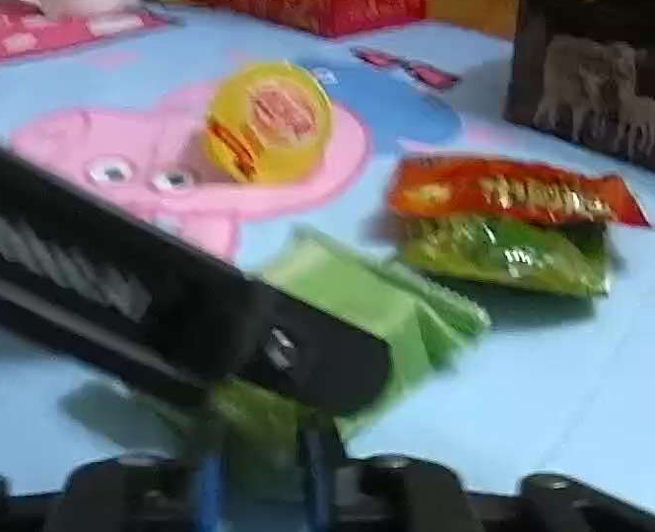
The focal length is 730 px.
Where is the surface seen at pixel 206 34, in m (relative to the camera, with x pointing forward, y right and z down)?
(0.443, -0.075, -0.146)

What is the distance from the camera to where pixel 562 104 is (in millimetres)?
315

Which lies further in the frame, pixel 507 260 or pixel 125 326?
pixel 507 260

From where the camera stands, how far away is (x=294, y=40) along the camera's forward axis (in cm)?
43.3

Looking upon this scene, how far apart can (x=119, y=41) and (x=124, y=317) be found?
37.8cm

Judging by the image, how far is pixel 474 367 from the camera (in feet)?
0.619

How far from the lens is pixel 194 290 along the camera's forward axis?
94 millimetres

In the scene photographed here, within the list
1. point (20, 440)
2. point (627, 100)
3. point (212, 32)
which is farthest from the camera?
point (212, 32)

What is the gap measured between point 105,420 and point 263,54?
0.289 meters

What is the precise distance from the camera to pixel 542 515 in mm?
83

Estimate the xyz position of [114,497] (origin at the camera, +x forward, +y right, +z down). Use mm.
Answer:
(84, -26, 28)

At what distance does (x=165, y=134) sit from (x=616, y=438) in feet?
0.729

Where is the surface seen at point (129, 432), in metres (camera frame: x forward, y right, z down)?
(0.166, -0.046, 0.040)

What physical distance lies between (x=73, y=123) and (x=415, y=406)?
0.719 feet

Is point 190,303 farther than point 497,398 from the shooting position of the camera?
No

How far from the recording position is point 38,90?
1.161ft

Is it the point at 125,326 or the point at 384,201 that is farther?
the point at 384,201

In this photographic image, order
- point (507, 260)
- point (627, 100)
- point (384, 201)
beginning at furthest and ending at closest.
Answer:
point (627, 100) > point (384, 201) > point (507, 260)

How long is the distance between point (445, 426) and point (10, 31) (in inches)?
16.71

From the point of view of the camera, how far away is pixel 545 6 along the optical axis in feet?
0.991

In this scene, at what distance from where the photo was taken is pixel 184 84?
0.363 m

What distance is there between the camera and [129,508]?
8.6cm

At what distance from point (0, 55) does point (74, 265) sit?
0.382 metres
